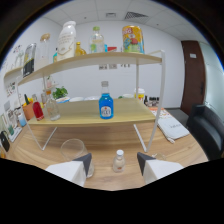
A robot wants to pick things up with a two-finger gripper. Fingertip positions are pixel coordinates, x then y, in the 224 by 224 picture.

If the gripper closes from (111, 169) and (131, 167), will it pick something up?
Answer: No

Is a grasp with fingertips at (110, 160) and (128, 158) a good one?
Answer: Yes

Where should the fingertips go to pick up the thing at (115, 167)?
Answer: [[112, 160], [126, 158]]

